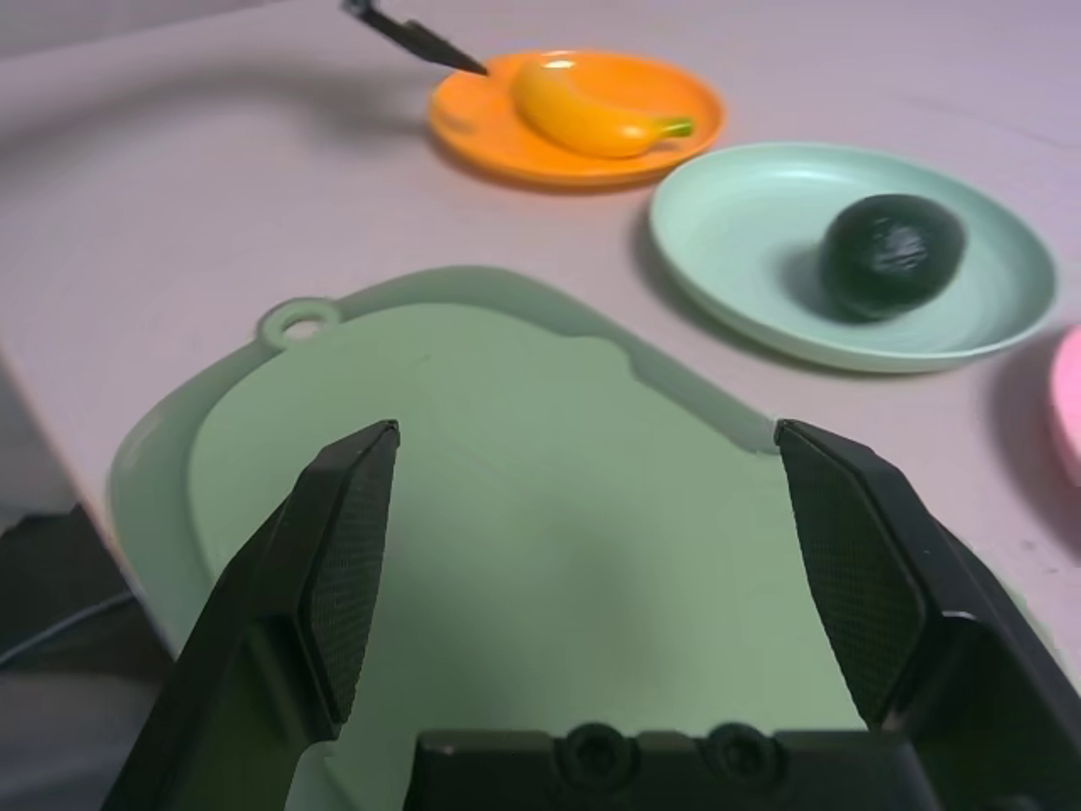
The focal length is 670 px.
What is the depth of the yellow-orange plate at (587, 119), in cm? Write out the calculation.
Physical size ~ 19.5 cm
Opposite edges: (429, 119), (723, 119)
Size in the image = 723 - 429 = 294 px
Depth = focal length * physical size / size in the image = 670 * 19.5 / 294 = 44.4 cm
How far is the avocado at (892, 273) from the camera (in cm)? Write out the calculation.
Physical size ~ 5.2 cm
Opposite edges: (892, 195), (892, 316)
Size in the image = 316 - 195 = 121 px
Depth = focal length * physical size / size in the image = 670 * 5.2 / 121 = 28.8 cm
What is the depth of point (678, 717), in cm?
18.5
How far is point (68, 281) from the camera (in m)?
0.344
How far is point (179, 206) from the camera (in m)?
0.395
